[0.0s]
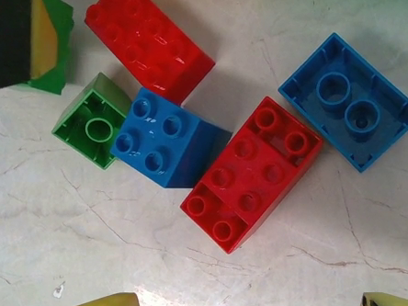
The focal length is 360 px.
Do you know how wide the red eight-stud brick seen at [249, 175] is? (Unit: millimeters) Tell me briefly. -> The red eight-stud brick seen at [249, 175]: about 33 mm.
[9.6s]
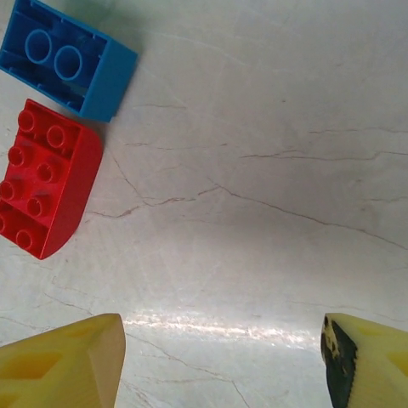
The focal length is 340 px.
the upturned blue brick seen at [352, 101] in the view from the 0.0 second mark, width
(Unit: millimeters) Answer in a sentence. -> I'd put it at 31 mm.
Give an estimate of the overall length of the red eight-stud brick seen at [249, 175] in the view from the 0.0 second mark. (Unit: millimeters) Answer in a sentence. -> I'd guess 62 mm.
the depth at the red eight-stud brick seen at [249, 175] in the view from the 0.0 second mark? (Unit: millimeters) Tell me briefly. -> Estimated at 153 mm.
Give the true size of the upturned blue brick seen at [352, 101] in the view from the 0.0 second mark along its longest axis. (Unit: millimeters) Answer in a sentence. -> It comes to about 47 mm.
